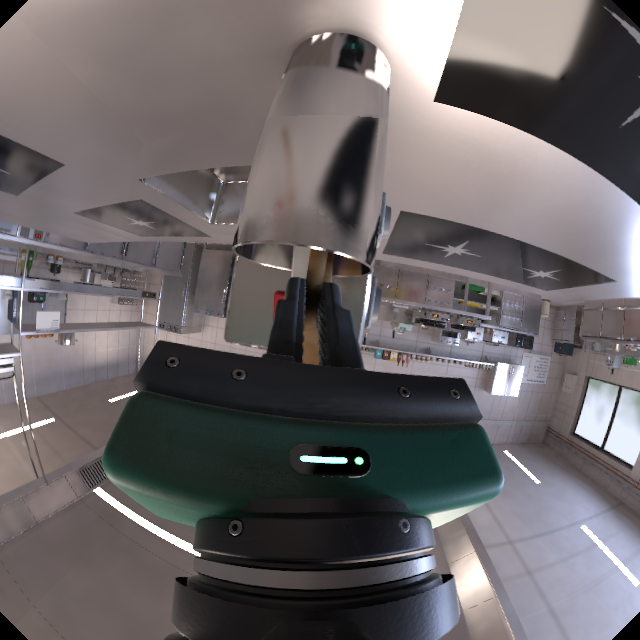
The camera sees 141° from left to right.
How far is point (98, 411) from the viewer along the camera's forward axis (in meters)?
3.53

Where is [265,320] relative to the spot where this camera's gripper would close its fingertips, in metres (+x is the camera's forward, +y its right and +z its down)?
(0.113, -0.053, 0.017)

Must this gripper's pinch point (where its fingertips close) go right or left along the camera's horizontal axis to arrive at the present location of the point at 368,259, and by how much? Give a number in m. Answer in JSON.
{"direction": "right", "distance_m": 0.031}

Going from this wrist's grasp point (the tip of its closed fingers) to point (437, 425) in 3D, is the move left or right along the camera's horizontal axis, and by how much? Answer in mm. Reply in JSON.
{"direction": "right", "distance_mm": 40}

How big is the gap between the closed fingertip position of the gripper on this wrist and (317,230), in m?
0.05

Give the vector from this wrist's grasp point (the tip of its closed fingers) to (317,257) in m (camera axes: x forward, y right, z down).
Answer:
(-0.011, 0.004, -0.021)

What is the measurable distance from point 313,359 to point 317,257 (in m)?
0.07

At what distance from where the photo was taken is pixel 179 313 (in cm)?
497.6

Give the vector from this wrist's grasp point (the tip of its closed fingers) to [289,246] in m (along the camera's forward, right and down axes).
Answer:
(0.037, -0.019, -0.042)

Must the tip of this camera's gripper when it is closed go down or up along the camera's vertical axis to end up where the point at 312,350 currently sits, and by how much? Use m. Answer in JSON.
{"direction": "down", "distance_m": 0.036}

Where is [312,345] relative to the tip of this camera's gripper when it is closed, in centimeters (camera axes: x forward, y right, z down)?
(0.1, 0.0, 3.3)

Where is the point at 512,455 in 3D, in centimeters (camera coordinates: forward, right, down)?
(422.0, 436.7, 307.4)

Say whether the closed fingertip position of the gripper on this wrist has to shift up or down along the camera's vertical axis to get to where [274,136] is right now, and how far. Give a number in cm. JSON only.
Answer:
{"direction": "up", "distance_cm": 8.9}

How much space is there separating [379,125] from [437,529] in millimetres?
3866

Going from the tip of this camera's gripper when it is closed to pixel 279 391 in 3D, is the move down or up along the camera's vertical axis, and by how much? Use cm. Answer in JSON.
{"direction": "down", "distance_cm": 3.6}

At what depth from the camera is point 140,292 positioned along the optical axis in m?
3.02

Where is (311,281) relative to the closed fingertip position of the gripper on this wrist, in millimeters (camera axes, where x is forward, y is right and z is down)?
(-9, 0, -6)

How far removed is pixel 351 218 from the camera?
12.4 cm

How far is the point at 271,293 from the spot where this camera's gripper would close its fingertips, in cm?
12.2

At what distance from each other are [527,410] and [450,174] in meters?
7.11
